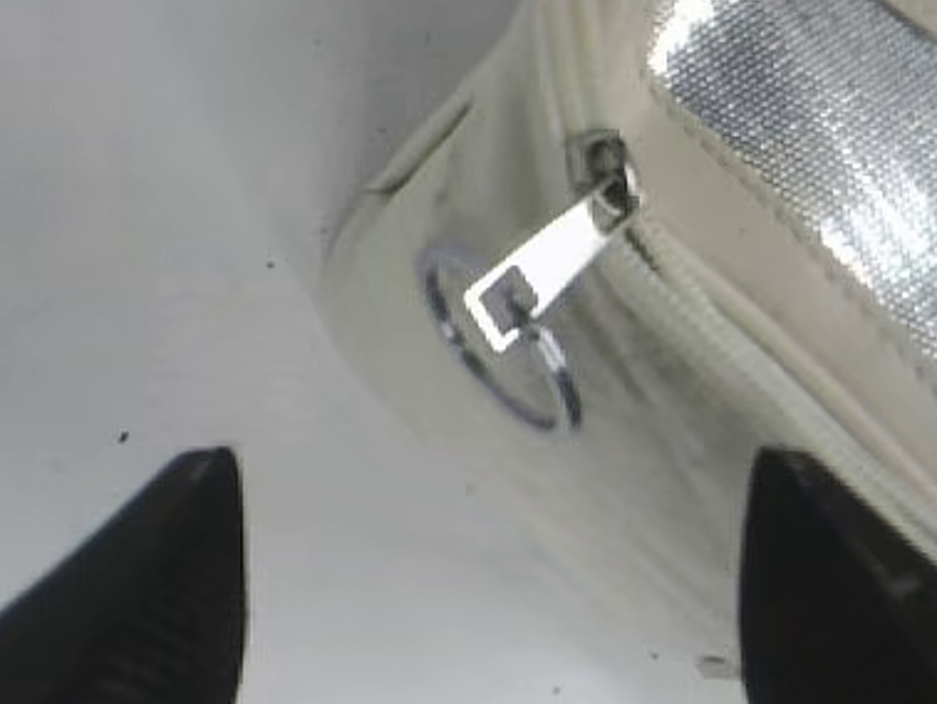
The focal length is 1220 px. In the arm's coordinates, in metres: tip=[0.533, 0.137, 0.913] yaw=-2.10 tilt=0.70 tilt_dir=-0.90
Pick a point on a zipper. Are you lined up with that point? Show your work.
Zipper: at (541, 286)
Spot straight below the gripper: (281, 558)
Gap right in the picture ≈ 0.013 m
Gap up in the picture ≈ 0.033 m
Picture right, in the arm's axes = (cos(yaw), sin(yaw)) = (cos(-2.10), sin(-2.10)) = (-0.505, -0.863)
Picture up, in the arm's axes = (-sin(yaw), cos(yaw)) = (0.863, -0.505)
Move = gap right · picture right + gap up · picture up = 0.013 · (-0.505, -0.863) + 0.033 · (0.863, -0.505) = (0.022, -0.028) m
Target = tip + move = (0.533, 0.137) + (0.022, -0.028) = (0.555, 0.109) m
Length of the move = √(0.022² + (-0.028)²) = 0.036 m
Lined up (within 0.02 m)? 0.036 ≥ 0.02, so no
